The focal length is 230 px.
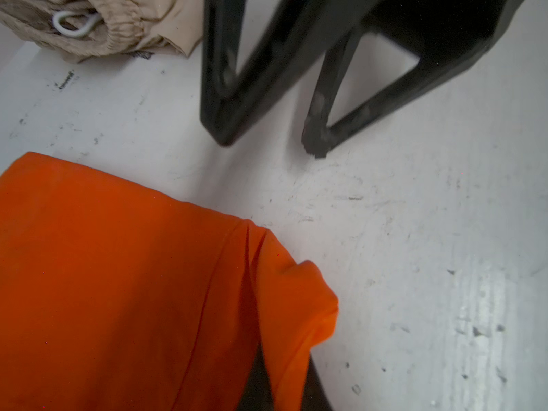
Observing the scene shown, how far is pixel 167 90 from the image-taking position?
0.704 ft

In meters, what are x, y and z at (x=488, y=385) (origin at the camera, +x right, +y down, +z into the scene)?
(0.092, 0.072, 0.098)

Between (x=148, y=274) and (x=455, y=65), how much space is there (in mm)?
183

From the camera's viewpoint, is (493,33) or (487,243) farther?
(487,243)

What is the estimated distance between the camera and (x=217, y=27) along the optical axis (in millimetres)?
60

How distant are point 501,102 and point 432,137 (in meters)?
0.046

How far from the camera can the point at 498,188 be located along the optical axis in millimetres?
121

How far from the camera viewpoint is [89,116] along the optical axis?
231 millimetres

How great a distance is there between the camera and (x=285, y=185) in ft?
0.502

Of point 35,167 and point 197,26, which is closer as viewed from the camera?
point 35,167

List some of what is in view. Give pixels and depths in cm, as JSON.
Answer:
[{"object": "white table", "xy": [415, 248], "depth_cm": 12.2}]

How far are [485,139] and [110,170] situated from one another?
270mm

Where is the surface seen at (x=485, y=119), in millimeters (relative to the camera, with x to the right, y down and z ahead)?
(128, -49, 134)

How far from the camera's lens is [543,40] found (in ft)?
0.464

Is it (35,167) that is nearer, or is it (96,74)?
(35,167)

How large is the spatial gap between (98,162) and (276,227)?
173 mm

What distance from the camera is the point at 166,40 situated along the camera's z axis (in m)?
0.213

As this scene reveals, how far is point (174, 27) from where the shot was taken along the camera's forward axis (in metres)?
0.210
